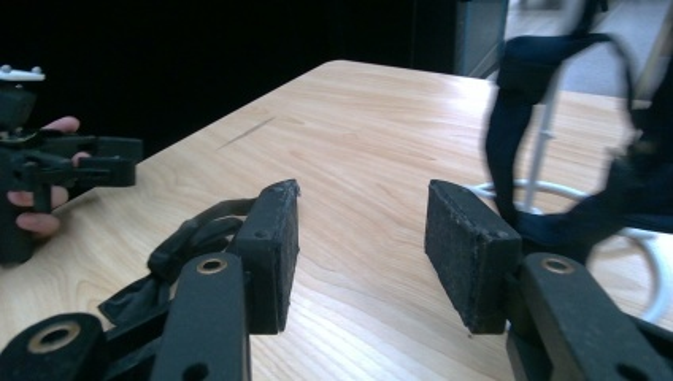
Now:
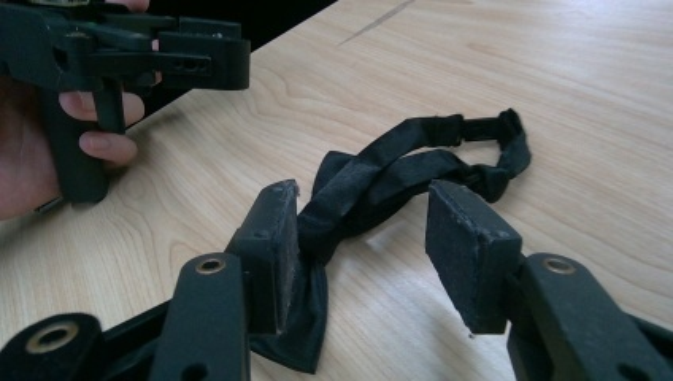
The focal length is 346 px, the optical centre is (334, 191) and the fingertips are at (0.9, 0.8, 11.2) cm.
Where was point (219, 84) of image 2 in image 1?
[115, 184]
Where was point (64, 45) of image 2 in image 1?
[21, 169]
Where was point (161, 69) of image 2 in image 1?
[78, 176]
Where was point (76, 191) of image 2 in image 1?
[10, 253]
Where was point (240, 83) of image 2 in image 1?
[129, 182]
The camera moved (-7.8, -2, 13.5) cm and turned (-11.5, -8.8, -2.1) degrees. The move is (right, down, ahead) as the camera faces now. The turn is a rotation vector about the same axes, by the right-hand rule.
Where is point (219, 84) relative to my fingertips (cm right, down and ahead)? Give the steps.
Match in image 1: (115, 184)
Lens distortion: small, but the shift is too small to rely on once the turn is undone
Depth ≈ 15.9 cm
Right of the camera = (x − centre x) × depth ÷ focal length = (219 − 334) × 15.9 ÷ 346 = -5.3 cm
Down from the camera = (y − centre y) × depth ÷ focal length = (84 − 191) × 15.9 ÷ 346 = -4.9 cm
From the fingertips = (right, down, depth) − fingertips = (-5.3, -4.9, 15.9) − (0.9, 0.8, 11.2) = (-6.2, -5.7, 4.7) cm
Is that point where the fingertips would close? no
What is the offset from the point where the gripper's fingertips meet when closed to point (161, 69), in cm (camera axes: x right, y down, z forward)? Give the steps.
Match in image 1: (78, 176)
Lens distortion: small
With the camera's turn undone = (78, 176) rotated by (11.5, 8.8, 2.1) degrees = (148, 102)
Shift in y = 102 − 69 = 33 px
Pixels from centre = 102 − 191 = -89 px
Depth = (focal length × move down − pixels from centre × move ahead) ÷ shift = (346 × (-2) − (-89) × 13.5) ÷ 33 = (-692 − (-1201.5)) ÷ 33 = 509.5 ÷ 33 = 15.4 cm
Right of the camera = (x − centre x) × depth ÷ focal length = (161 − 334) × 15.4 ÷ 346 = -7.7 cm
Down from the camera = (y − centre y) × depth ÷ focal length = (69 − 191) × 15.4 ÷ 346 = -5.4 cm
From the fingertips = (right, down, depth) − fingertips = (-7.7, -5.4, 15.4) − (0.9, 0.8, 11.2) = (-8.6, -6.2, 4.2) cm
Is that point where the fingertips would close? no
